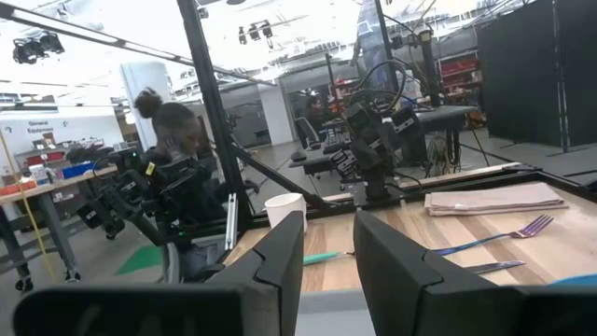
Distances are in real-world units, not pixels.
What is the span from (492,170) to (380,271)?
85.7cm

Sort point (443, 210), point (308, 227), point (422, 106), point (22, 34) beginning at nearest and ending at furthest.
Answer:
point (443, 210) < point (308, 227) < point (422, 106) < point (22, 34)

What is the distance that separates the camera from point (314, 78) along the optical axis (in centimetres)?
454.1

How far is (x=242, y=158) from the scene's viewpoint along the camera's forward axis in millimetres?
792

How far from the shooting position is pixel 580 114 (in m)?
3.202

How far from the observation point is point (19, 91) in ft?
11.598

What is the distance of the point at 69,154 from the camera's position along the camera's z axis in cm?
373.3

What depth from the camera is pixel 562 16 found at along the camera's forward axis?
10.246 feet

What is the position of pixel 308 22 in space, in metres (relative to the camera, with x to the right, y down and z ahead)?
(0.122, -2.131, 4.390)

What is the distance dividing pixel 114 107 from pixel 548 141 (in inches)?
214.50

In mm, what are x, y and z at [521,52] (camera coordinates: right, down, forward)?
(2609, -1378, 3536)

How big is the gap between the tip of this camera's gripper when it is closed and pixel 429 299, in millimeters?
55

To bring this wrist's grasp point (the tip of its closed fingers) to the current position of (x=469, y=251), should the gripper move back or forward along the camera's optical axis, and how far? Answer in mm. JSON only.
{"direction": "forward", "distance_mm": 374}

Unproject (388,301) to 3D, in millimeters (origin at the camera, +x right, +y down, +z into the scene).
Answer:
(22, 32, 74)

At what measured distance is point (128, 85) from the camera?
3.595 metres

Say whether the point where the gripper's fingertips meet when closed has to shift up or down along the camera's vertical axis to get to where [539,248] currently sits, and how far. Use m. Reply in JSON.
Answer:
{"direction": "down", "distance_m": 0.098}

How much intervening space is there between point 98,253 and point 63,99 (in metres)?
1.980

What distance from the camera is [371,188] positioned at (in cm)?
76.9

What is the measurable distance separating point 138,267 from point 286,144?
266.5 centimetres

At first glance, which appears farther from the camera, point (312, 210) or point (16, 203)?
point (16, 203)

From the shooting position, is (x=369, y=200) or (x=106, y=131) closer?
(x=369, y=200)

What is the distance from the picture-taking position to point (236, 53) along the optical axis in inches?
179.28

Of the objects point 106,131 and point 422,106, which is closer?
point 422,106

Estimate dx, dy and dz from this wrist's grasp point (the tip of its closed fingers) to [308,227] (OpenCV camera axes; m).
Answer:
(0.010, 0.122, 0.640)

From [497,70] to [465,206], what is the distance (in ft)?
13.643

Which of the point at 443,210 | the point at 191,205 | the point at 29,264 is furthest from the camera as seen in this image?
the point at 29,264

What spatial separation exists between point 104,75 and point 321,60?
2.935m
